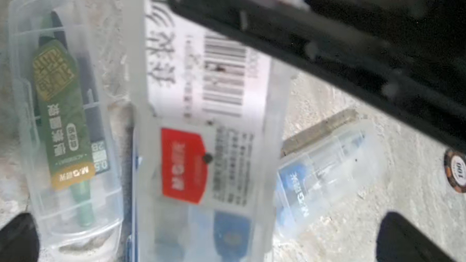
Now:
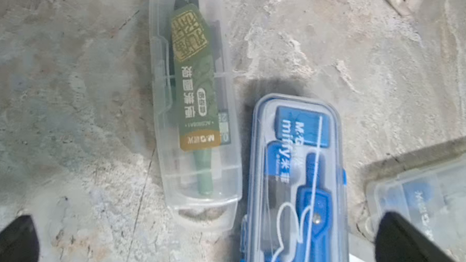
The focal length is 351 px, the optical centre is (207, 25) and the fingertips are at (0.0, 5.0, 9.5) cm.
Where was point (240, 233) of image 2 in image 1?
[126, 254]
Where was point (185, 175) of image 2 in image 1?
[65, 211]
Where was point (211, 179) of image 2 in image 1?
[92, 209]
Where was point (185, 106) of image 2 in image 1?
[54, 144]
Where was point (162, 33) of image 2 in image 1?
[24, 74]
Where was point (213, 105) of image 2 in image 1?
[85, 138]
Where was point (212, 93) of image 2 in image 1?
[83, 126]
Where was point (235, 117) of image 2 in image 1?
[112, 143]
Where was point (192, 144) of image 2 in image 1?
[65, 181]
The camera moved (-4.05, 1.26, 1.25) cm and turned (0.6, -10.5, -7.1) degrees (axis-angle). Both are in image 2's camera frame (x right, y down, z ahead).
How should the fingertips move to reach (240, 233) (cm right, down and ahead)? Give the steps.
In image 1: (126, 254)
Lens distortion: small
Corrected for the turn = (126, 254) rotated by (-0.6, 10.5, 7.1) degrees = (164, 244)
Shift in x = 164 − 240 = -76 px
Pixels from centre = 164 − 207 = -43 px
Depth = (focal length × move right − pixels from centre × move ahead) / shift = (351 × (-4.05) − (-43) × 1.25) / (-76) = (-1421.55 − (-53.75)) / (-76) = -1367.8 / (-76) = 18.0 cm
Right of the camera ≈ 1.7 cm
Down from the camera ≈ 10.0 cm
From the fingertips = (right, down, depth) − fingertips = (1.7, 10.0, 18.0) − (0.0, 5.0, 9.5) = (1.7, 5.0, 8.5) cm
Would closing now pinch that exact spot? no
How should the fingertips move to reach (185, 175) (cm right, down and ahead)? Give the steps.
In image 1: (65, 211)
Lens distortion: small
Corrected for the turn = (65, 211) rotated by (-0.6, 10.5, 7.1) degrees = (114, 190)
Shift in x = 114 − 185 = -71 px
Pixels from centre = 114 − 207 = -93 px
Depth = (focal length × move right − pixels from centre × move ahead) / shift = (351 × (-4.05) − (-93) × 1.25) / (-71) = (-1421.55 − (-116.25)) / (-71) = -1305.3 / (-71) = 18.4 cm
Right of the camera ≈ -1.2 cm
Down from the camera ≈ 7.3 cm
From the fingertips = (right, down, depth) − fingertips = (-1.2, 7.3, 18.4) − (0.0, 5.0, 9.5) = (-1.2, 2.3, 8.9) cm
Would closing now pinch that exact spot? no
